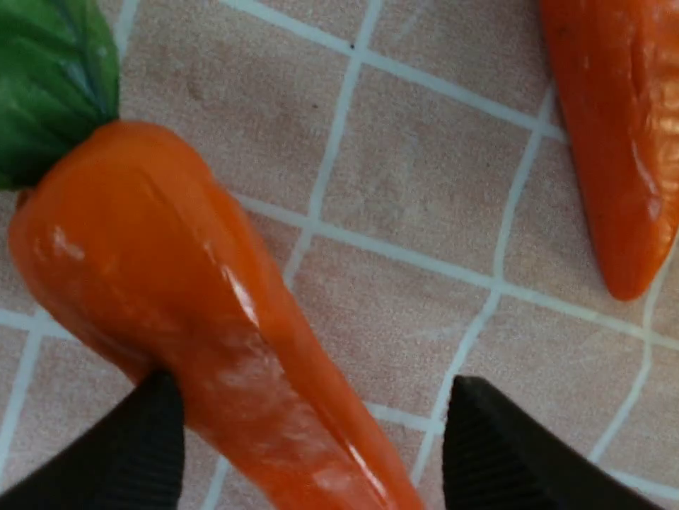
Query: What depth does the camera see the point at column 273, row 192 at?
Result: 144 millimetres.
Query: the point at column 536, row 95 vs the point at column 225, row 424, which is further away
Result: The point at column 536, row 95.
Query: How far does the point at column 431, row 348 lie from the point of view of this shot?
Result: 161 millimetres.
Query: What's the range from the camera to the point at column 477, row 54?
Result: 154 millimetres.
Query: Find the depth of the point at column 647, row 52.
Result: 140 millimetres.
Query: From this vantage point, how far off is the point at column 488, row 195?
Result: 159 millimetres.
